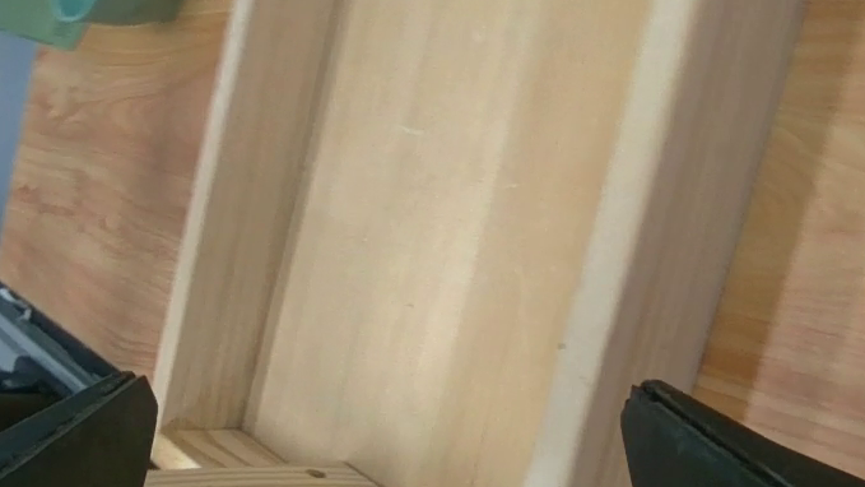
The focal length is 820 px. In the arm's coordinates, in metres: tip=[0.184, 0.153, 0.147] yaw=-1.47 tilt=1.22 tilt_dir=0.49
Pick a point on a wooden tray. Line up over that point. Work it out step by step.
Wooden tray: pixel (514, 24)
Going straight down, the gripper lands at: (720, 401)
Error right in the picture ≈ -0.068 m
Error up in the picture ≈ 0.144 m
Picture right, in the arm's axes = (cos(yaw), sin(yaw)) = (cos(-1.47), sin(-1.47)) = (0.101, -0.995)
Picture up, in the arm's axes = (-sin(yaw), cos(yaw)) = (0.995, 0.101)
Move = error right × picture right + error up × picture up = -0.068 × (0.101, -0.995) + 0.144 × (0.995, 0.101) = (0.136, 0.082) m
Target = tip + move = (0.184, 0.153) + (0.136, 0.082) = (0.320, 0.235) m
Length of the move = √(0.136² + 0.082²) = 0.159 m
Already lined up (within 0.02 m)? 0.159 ≥ 0.02, so no
